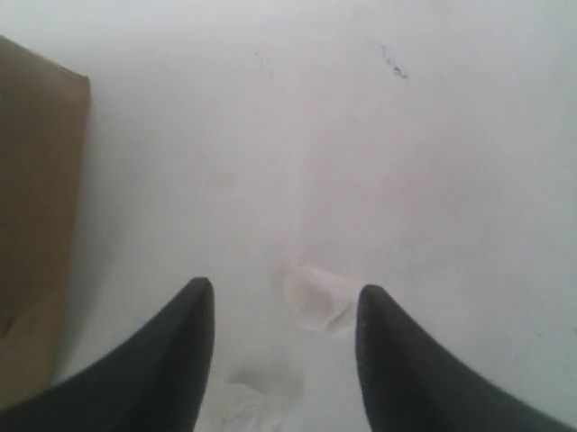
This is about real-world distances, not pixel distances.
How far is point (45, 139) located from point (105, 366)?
12.7 centimetres

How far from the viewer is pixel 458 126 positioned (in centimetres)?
16.0

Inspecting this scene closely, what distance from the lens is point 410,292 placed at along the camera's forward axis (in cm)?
15.4

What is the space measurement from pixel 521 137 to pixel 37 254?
0.584 feet

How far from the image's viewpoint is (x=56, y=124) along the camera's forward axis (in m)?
0.180

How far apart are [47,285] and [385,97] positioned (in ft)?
0.479

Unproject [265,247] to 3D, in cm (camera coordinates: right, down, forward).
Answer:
(-0.8, 1.9, 16.7)

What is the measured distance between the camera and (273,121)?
0.175 m

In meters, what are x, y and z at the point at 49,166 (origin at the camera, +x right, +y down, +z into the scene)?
(-0.092, -0.012, 0.174)

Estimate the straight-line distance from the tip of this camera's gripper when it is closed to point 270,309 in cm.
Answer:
4.4

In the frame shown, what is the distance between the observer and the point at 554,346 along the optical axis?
142 millimetres

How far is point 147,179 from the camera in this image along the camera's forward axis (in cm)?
18.2

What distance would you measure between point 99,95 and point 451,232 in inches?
6.06

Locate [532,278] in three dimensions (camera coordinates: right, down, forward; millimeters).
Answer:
(80, 27, 147)

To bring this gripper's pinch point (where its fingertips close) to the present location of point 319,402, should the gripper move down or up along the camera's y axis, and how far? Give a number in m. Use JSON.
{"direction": "down", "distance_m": 0.039}

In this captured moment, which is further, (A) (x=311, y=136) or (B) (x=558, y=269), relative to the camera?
(A) (x=311, y=136)

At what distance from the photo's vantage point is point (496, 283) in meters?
0.149

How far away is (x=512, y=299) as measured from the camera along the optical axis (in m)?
0.147

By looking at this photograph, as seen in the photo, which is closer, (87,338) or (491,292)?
(491,292)

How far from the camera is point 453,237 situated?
0.154 metres

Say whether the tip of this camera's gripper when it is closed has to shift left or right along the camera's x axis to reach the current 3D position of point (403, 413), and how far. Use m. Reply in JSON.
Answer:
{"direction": "right", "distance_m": 0.021}

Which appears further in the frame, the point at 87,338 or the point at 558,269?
the point at 87,338

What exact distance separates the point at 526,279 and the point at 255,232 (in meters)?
0.094

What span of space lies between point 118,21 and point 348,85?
0.354ft

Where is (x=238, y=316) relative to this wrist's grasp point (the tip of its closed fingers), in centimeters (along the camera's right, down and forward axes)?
(-1.8, 1.2, 4.4)
